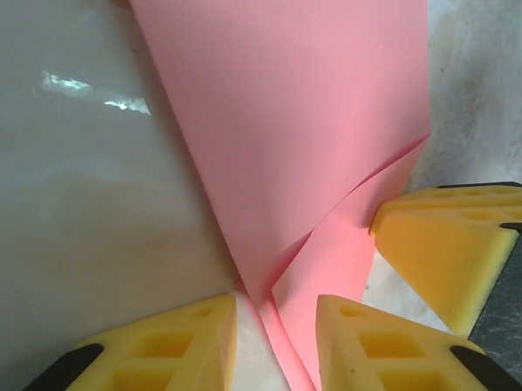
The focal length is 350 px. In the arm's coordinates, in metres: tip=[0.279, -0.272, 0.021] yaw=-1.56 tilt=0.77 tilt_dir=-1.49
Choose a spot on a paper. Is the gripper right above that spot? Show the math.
Paper: pixel (288, 104)
Spot straight below the gripper: (260, 297)
Offset right in the picture ≈ 0.011 m
Offset up in the picture ≈ 0.053 m
Picture right, in the arm's axes = (cos(yaw), sin(yaw)) = (cos(-1.56), sin(-1.56)) = (0.011, -1.000)
Picture up, in the arm's axes = (-sin(yaw), cos(yaw)) = (1.000, 0.011)
Move = offset right × picture right + offset up × picture up = 0.011 × (0.011, -1.000) + 0.053 × (1.000, 0.011) = (0.053, -0.010) m
Goal = tip + move = (0.279, -0.272) + (0.053, -0.010) = (0.332, -0.282) m
Distance to move = √(0.053² + (-0.010)²) = 0.054 m
Lined up (within 0.02 m)? 0.054 ≥ 0.02, so no
